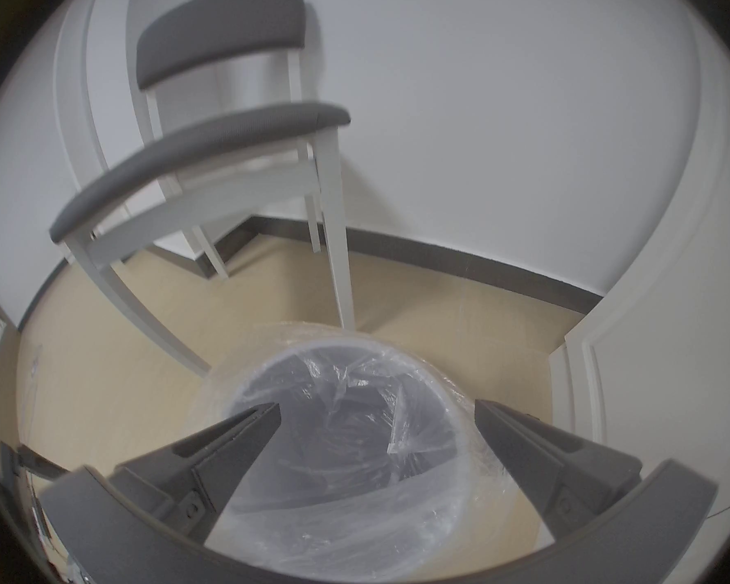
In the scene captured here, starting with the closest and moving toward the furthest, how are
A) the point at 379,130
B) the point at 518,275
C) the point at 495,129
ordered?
the point at 495,129 → the point at 379,130 → the point at 518,275

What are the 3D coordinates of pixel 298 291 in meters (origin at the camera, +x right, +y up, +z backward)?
(-0.197, 0.002, -0.614)

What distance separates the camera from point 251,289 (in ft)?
2.07

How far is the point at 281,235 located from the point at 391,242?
1.422 ft

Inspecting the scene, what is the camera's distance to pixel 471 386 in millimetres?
390

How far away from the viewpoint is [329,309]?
55.8 cm

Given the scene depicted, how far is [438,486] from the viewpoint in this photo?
0.13 m

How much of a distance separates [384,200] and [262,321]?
464 mm

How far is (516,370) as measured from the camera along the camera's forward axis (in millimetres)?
402

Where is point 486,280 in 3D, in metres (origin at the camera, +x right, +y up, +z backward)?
(0.362, 0.036, -0.573)

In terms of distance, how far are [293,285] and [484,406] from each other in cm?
62.2

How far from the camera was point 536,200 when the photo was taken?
37.8 centimetres

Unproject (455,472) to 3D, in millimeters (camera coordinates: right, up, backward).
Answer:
(71, -145, -127)

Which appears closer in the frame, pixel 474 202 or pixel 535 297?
pixel 474 202

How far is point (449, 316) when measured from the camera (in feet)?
1.68

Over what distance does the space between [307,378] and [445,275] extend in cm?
52.6

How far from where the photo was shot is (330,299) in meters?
0.58

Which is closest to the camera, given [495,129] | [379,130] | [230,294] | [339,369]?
[339,369]

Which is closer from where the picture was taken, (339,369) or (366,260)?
(339,369)

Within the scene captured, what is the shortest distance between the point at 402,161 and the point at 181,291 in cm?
82.8

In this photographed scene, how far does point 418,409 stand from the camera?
18.7 centimetres

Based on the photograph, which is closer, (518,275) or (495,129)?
(495,129)

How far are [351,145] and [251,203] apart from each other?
15.25 inches
